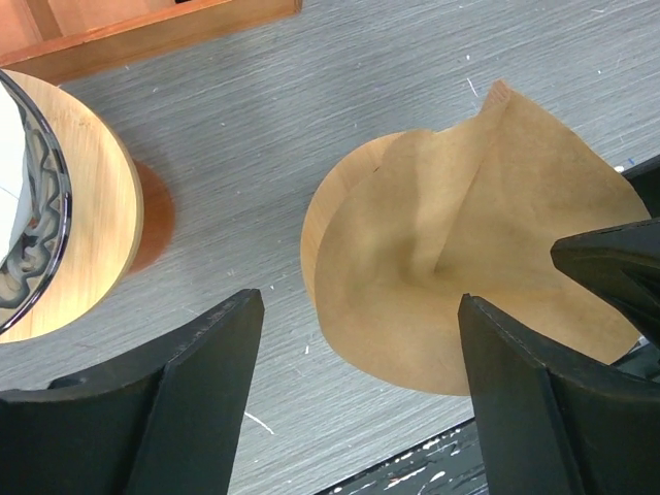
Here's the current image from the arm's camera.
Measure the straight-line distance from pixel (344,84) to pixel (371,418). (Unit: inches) 10.8 in
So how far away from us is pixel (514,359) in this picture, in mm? 92 mm
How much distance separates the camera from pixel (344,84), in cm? 35.6 cm
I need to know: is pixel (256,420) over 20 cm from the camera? yes
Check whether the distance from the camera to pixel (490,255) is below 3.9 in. no
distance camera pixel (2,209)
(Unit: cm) 13.6 cm
